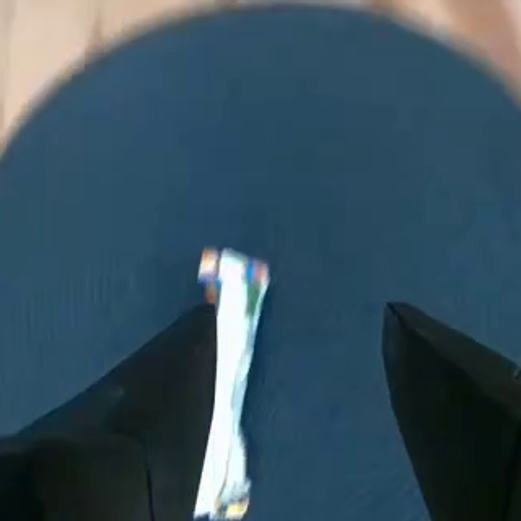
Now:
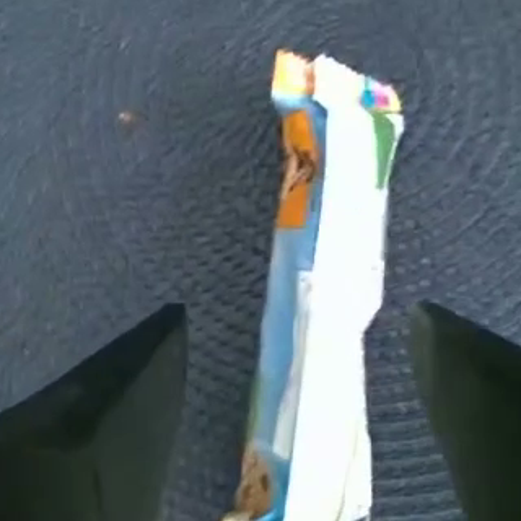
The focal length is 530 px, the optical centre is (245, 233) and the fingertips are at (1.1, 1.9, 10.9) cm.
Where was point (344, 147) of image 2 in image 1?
[228, 302]
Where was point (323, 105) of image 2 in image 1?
[221, 280]
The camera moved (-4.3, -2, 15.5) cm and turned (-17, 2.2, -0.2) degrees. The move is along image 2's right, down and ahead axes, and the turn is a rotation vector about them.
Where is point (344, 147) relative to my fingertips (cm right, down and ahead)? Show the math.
Match in image 1: (228, 302)
Lens distortion: small
Without the rotation = (228, 302) rotated by (17, -2.2, 0.2) degrees = (207, 143)
Disparity in x = 207 - 344 = -137 px
Pixels from centre = 207 - 245 = -38 px
Depth = (focal length * move right - pixels from centre * move ahead) / disparity = (530 * (-4.3) - (-38) * 15.5) / (-137) = (-2279 - (-589)) / (-137) = -1690 / (-137) = 12.3 cm
Right of the camera = (x - centre x) * depth / focal length = (344 - 245) * 12.3 / 530 = 2.3 cm
Down from the camera = (y - centre y) * depth / focal length = (147 - 233) * 12.3 / 530 = -2.0 cm
From the fingertips = (right, down, depth) - fingertips = (2.3, -2.0, 12.3) - (1.1, 1.9, 10.9) = (1.2, -3.9, 1.4) cm
Is that point where the fingertips would close? no
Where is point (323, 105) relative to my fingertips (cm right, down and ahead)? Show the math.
Match in image 1: (221, 280)
Lens distortion: small
Without the rotation = (221, 280) rotated by (17, -2.2, 0.2) degrees = (200, 121)
Disparity in x = 200 - 323 = -123 px
Pixels from centre = 200 - 245 = -45 px
Depth = (focal length * move right - pixels from centre * move ahead) / disparity = (530 * (-4.3) - (-45) * 15.5) / (-123) = (-2279 - (-697.5)) / (-123) = -1581.5 / (-123) = 12.9 cm
Right of the camera = (x - centre x) * depth / focal length = (323 - 245) * 12.9 / 530 = 1.9 cm
Down from the camera = (y - centre y) * depth / focal length = (105 - 233) * 12.9 / 530 = -3.1 cm
From the fingertips = (right, down, depth) - fingertips = (1.9, -3.1, 12.9) - (1.1, 1.9, 10.9) = (0.8, -5.0, 2.0) cm
Is that point where the fingertips would close? no
